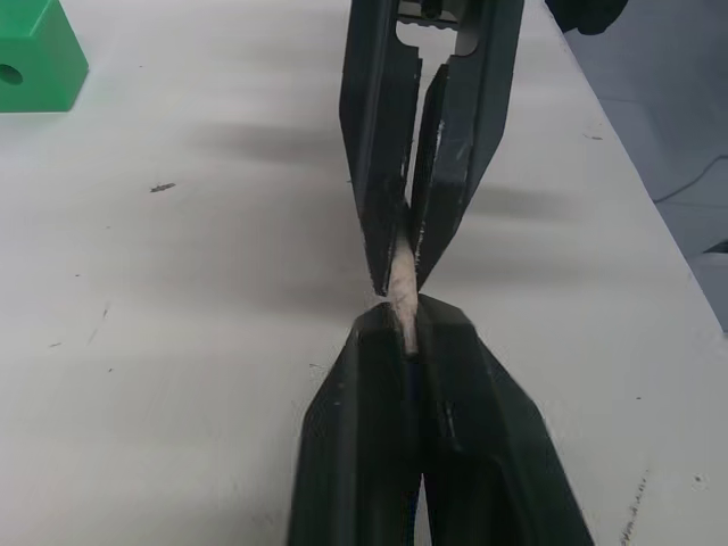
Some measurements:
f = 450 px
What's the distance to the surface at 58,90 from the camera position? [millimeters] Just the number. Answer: 153
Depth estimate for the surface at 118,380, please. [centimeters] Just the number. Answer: 10.2
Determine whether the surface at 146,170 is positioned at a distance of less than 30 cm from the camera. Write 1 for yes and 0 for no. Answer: 1
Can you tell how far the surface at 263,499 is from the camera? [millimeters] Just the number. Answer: 90
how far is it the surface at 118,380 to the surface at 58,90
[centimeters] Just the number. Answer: 11.3
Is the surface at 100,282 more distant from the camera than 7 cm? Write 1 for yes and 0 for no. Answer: 1
